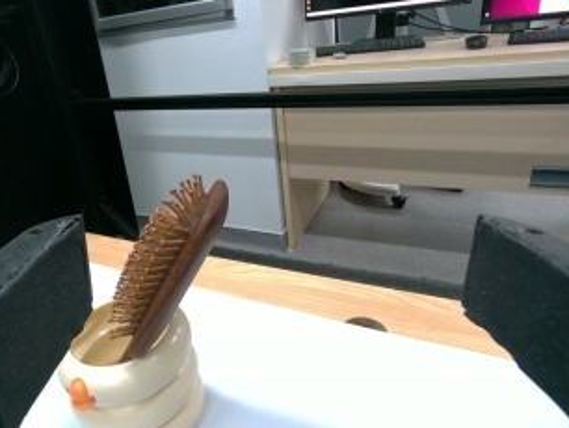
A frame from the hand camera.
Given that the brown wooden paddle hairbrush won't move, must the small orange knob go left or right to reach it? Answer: right
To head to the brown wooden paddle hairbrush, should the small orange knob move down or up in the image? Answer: up
